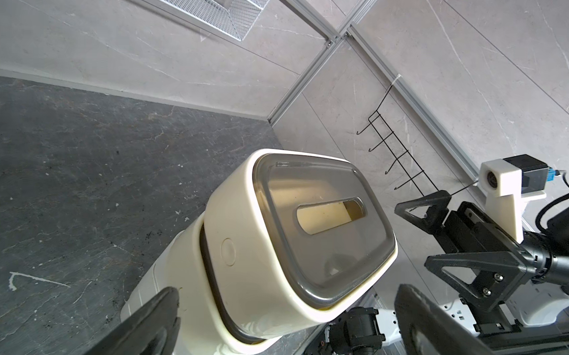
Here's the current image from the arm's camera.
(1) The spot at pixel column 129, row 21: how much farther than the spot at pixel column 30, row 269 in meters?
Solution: 0.171 meters
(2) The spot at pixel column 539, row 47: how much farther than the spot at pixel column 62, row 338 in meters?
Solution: 0.207 meters
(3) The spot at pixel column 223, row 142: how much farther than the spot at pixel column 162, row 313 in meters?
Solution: 0.645 meters
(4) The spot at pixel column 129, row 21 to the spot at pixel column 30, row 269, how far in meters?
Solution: 0.479 meters
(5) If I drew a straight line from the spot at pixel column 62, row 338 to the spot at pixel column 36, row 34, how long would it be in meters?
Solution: 0.518 meters
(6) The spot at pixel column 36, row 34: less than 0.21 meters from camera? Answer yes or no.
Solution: no
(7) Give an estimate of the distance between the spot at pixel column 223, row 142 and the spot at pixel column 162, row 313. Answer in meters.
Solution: 0.681 meters
